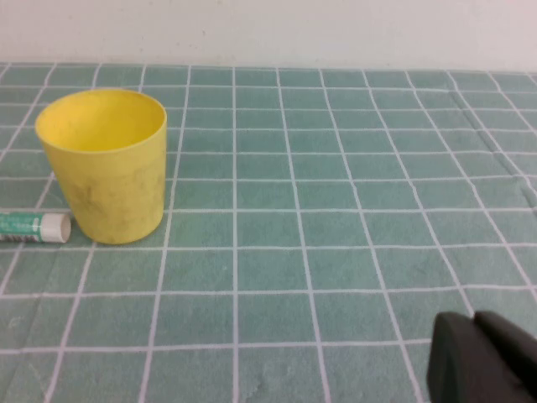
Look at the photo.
The scene depth at the yellow cup is 0.302 m.
Measured across, the yellow cup comes to 0.071 m.
Judging from the image, the yellow cup is about 0.106 m long.
